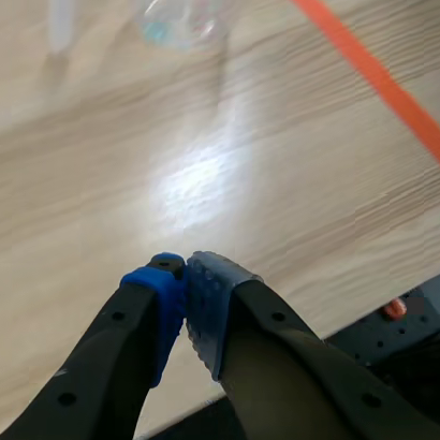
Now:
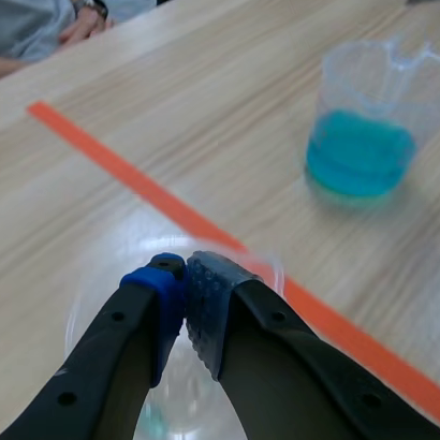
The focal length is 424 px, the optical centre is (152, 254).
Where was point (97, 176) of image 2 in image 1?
out of view
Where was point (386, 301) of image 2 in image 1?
[381, 21]
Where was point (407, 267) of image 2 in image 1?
[414, 5]
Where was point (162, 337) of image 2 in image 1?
on the gripper
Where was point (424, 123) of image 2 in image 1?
out of view
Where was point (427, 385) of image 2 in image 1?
[382, 77]
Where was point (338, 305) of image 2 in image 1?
[337, 14]
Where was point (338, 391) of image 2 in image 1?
on the gripper
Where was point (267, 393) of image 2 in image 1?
on the gripper
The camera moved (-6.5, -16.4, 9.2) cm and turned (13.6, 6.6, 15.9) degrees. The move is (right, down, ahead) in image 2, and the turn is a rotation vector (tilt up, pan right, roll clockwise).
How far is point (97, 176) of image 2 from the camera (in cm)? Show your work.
Same point in image 1: out of view, so can't triangulate
Depth by eye ≈ 35.3 cm
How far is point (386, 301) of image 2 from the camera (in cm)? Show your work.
Same point in image 1: (381, 21)
Lens distortion: small
With the camera's turn undone = (381, 21) rotated by (-13.6, -6.6, -15.9) degrees = (254, 106)
Shift in y = 106 - 301 = -195 px
Pixels from centre = 106 - 254 = -148 px
Depth = (focal length * move down - pixels from centre * move ahead) / shift = (424 * (-16.4) - (-148) * 9.2) / (-195) = (-6953.6 - (-1361.6)) / (-195) = -5592 / (-195) = 28.7 cm
